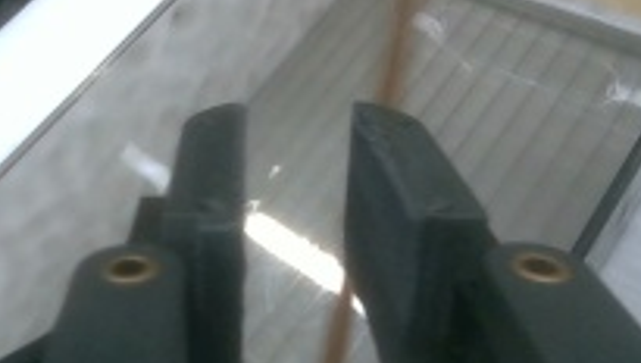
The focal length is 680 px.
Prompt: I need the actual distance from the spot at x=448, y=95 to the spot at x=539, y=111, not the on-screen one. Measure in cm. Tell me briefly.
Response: I get 3.4 cm.

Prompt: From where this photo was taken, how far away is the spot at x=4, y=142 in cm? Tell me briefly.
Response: Roughly 31.0 cm.

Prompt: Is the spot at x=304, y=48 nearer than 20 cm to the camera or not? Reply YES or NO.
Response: NO

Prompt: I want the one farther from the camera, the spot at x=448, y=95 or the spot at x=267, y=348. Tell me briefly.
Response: The spot at x=448, y=95, I'd say.

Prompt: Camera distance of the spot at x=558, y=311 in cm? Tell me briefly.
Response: The spot at x=558, y=311 sits about 6.8 cm away.

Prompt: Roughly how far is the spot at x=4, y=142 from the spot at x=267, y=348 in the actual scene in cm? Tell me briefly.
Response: I get 16.8 cm.

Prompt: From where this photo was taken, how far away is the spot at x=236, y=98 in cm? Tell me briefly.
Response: I'd say 28.7 cm.

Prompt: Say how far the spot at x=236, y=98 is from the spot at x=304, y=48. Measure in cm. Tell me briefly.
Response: Straight line: 4.0 cm.

